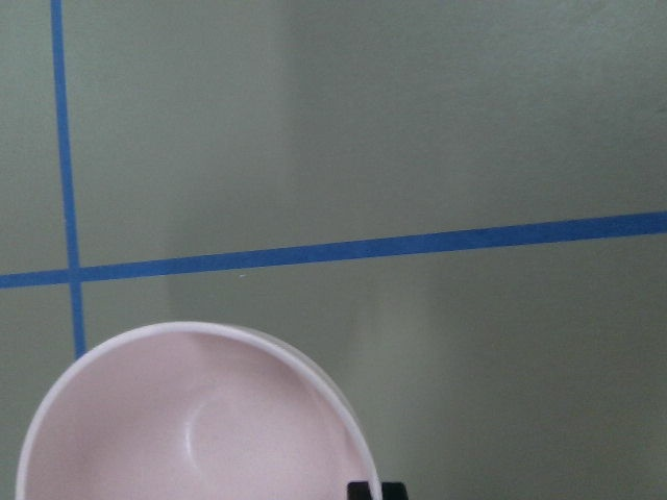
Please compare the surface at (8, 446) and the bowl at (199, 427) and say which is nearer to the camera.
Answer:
The bowl at (199, 427)
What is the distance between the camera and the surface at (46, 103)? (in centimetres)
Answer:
34.4 centimeters
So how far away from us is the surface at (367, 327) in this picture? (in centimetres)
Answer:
26.6 centimeters
